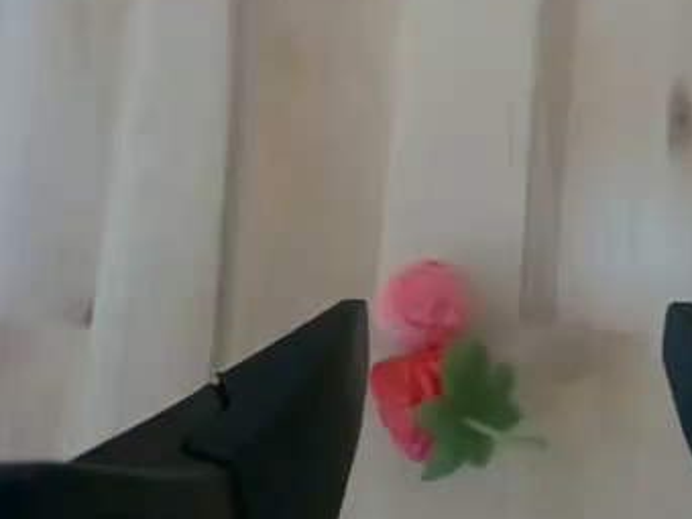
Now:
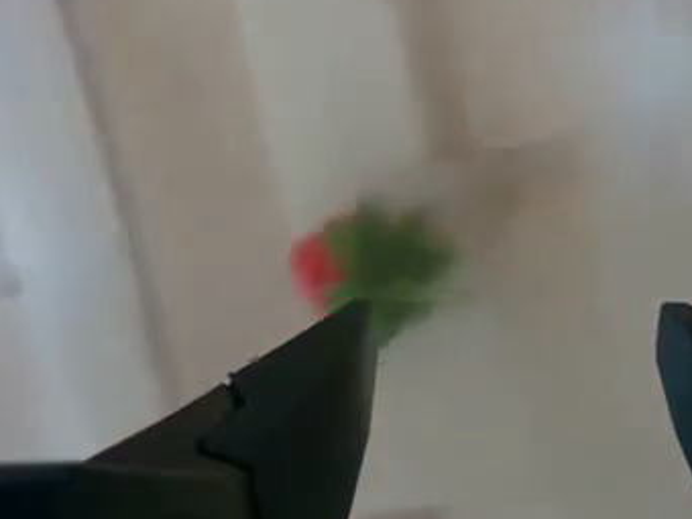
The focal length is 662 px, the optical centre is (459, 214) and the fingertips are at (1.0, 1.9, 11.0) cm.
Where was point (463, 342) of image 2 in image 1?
[506, 492]
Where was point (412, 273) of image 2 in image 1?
[484, 419]
